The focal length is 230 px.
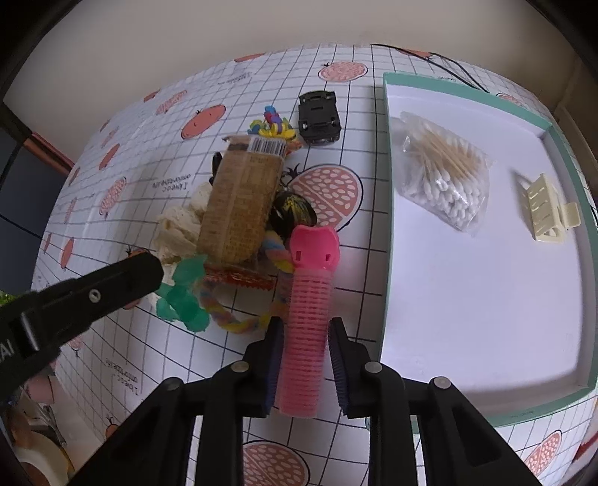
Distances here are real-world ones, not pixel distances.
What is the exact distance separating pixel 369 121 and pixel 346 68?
0.130m

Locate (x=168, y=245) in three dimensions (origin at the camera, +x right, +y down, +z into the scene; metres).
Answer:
(-0.093, -0.012, 0.138)

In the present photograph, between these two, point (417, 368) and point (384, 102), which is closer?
point (417, 368)

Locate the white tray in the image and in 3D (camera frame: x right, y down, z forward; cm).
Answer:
(486, 299), at (12.3, 2.4, 11.7)

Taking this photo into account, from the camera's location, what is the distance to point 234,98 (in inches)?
9.60

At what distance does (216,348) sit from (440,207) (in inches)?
7.25

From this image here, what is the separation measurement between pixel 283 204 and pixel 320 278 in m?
0.050

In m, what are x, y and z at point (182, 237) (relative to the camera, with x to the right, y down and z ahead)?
(-0.078, -0.017, 0.134)

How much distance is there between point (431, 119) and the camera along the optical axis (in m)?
0.164

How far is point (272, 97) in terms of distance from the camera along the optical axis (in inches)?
8.82

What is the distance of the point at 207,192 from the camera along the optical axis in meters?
0.161

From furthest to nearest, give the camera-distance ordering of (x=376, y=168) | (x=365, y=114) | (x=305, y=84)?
(x=305, y=84) → (x=365, y=114) → (x=376, y=168)

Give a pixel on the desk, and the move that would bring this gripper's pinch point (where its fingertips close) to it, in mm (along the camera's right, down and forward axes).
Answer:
(239, 93), offset (-90, -271, 116)

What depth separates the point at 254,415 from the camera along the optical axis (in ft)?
0.216

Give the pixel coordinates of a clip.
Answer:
(544, 209)

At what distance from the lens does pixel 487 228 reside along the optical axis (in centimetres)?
12.9

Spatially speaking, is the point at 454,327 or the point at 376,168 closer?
the point at 454,327

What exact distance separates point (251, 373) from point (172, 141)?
310 millimetres

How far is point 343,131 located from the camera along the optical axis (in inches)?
7.23

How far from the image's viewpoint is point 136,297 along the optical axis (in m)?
0.080

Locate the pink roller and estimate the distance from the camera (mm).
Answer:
[309, 307], 120 mm
